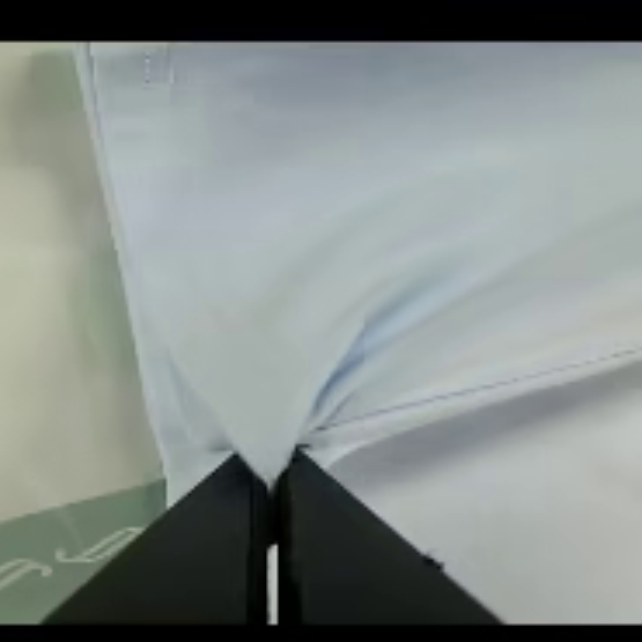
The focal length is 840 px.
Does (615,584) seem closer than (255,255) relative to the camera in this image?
No

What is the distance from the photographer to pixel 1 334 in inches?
8.97

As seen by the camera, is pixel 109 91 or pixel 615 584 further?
pixel 615 584

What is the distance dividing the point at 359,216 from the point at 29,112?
0.102m

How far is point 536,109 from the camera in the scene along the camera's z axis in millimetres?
275

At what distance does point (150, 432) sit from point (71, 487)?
0.096ft

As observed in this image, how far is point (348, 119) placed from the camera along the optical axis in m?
0.252

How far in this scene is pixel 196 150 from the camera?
0.783 feet

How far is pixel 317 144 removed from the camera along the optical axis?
25.1 cm

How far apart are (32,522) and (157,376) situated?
0.058 metres

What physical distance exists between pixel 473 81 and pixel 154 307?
0.121 metres

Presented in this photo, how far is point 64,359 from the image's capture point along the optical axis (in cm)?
23.7

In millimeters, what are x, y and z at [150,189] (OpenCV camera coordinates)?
(-48, -38, 236)

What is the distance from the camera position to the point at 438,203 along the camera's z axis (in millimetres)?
273

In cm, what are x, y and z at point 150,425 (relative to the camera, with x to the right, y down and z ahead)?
(-5.2, 3.2, 25.5)

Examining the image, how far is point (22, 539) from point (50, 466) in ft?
0.082

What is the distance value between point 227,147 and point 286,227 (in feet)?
0.099

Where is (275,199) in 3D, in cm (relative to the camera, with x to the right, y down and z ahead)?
(-1.4, -3.7, 25.2)

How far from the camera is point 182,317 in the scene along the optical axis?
248 millimetres

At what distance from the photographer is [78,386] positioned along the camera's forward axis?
0.241 m
